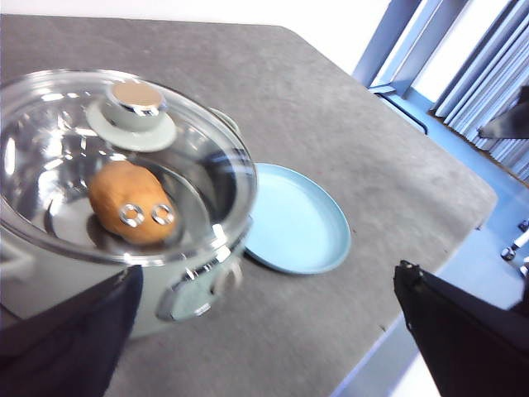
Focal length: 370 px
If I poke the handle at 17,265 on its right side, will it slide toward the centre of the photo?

No.

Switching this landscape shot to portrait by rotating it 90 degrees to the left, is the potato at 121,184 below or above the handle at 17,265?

Above.

